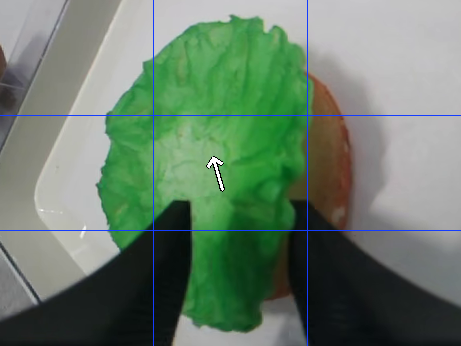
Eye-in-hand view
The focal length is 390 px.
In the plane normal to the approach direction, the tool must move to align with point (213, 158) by 0.8 cm to the left and 2.2 cm up.
